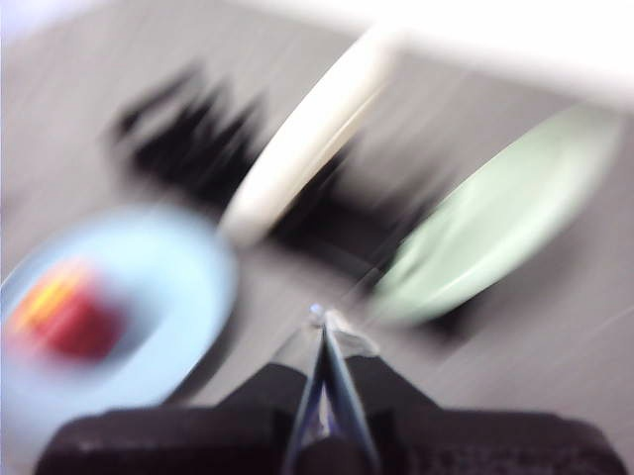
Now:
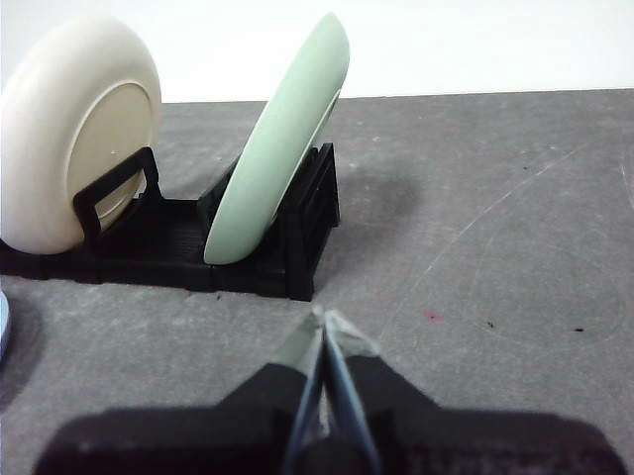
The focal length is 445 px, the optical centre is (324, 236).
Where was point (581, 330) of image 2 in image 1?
out of view
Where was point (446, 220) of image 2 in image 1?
[593, 303]
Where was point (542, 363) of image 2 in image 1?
out of view
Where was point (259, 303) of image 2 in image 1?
[406, 339]
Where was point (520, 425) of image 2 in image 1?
on the gripper
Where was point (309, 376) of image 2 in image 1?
on the gripper
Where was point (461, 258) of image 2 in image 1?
[596, 356]
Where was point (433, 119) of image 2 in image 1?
[611, 148]
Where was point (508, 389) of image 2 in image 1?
out of view
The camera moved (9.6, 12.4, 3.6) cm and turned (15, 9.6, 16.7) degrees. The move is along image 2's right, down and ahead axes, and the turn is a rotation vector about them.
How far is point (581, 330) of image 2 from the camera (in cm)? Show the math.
In image 1: out of view, so can't triangulate
Estimated depth ≈ 28.3 cm
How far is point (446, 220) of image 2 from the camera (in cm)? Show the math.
In image 1: (593, 303)
Lens distortion: small
Without the rotation = (593, 303) rotated by (-15, -9.6, -16.7) degrees = (535, 347)
Shift in y = 347 − 220 = 127 px
Pixels from centre = 347 − 236 = 111 px
Depth = (focal length × move down − pixels from centre × move ahead) ÷ shift = (445 × 12.4 − 111 × 3.6) ÷ 127 = (5518 − 399.6) ÷ 127 = 5118.4 ÷ 127 = 40.3 cm
